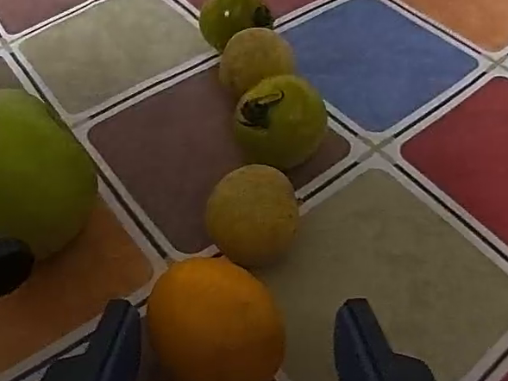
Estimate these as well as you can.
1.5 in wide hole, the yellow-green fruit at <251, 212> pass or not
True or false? True.
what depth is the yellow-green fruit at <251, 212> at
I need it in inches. The distance between the lens and the yellow-green fruit at <251, 212> is 5.3 in.
